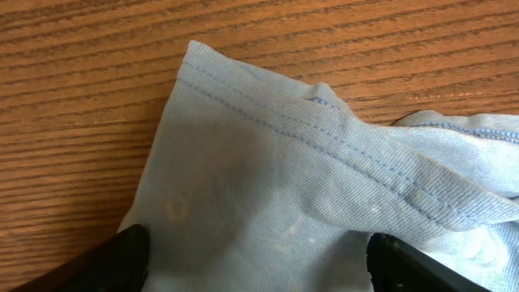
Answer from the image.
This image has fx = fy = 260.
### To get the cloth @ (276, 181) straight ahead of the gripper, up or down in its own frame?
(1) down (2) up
2

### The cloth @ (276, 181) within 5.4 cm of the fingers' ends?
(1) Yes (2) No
1

